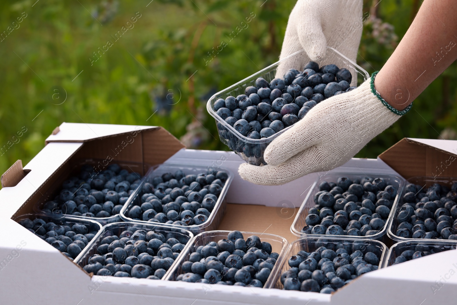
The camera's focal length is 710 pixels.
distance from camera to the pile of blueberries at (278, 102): 30.4 inches
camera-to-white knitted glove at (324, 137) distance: 29.1 inches
